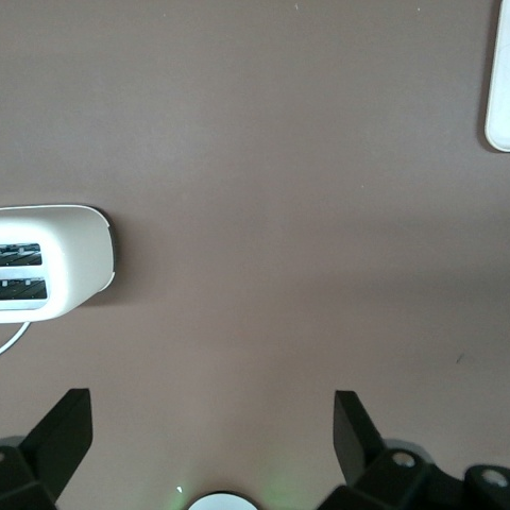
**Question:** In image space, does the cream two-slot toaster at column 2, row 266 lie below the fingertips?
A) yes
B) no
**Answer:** B

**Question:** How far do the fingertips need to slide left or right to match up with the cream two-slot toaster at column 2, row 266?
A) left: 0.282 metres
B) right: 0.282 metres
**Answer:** A

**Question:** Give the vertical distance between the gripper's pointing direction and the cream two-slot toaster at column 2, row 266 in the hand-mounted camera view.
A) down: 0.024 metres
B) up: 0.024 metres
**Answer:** B

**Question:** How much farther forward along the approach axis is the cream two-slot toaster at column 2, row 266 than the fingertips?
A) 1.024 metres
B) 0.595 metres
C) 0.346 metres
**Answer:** C

